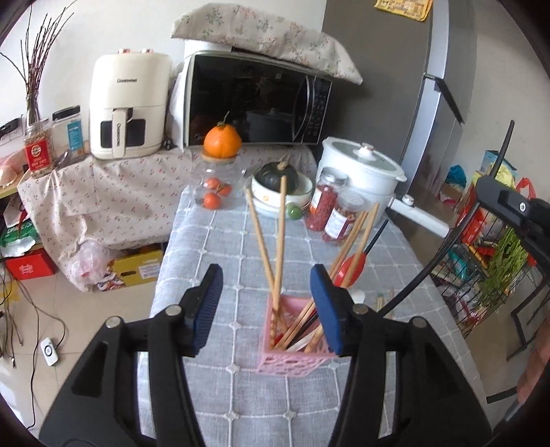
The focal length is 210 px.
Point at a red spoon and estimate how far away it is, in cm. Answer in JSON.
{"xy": [344, 267], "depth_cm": 20.7}
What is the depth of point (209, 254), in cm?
38.1
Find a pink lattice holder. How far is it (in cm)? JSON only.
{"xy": [274, 362], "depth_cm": 18.9}
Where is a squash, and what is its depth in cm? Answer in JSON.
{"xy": [222, 140], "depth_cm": 40.8}
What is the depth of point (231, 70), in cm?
42.3
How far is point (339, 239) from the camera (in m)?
0.449
